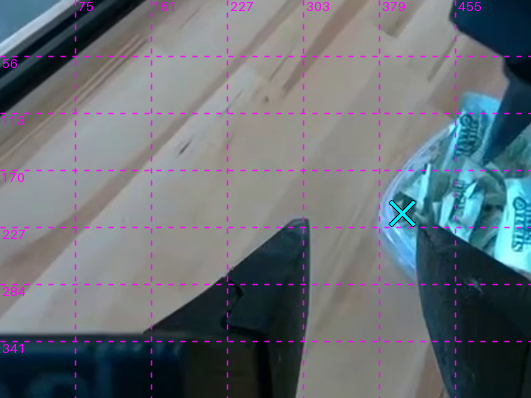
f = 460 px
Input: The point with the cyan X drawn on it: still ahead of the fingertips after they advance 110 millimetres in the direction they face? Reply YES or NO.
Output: YES
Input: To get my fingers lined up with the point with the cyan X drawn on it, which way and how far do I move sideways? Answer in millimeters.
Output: Right: 37 millimetres
